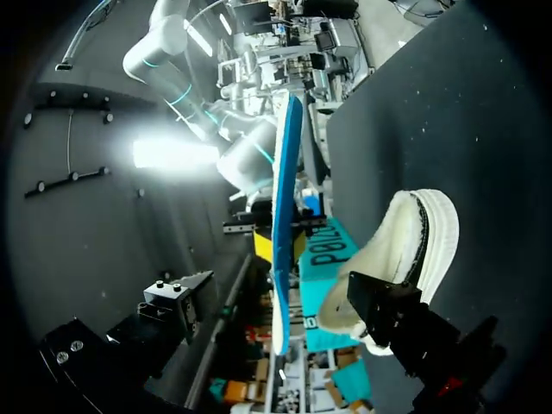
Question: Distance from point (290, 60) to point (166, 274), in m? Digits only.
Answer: 4.37

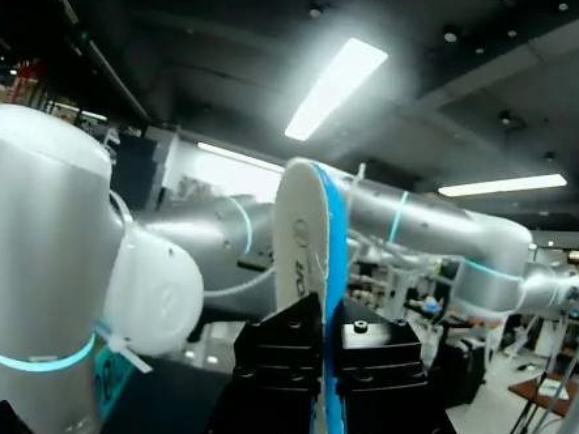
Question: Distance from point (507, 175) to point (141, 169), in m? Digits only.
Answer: 4.57

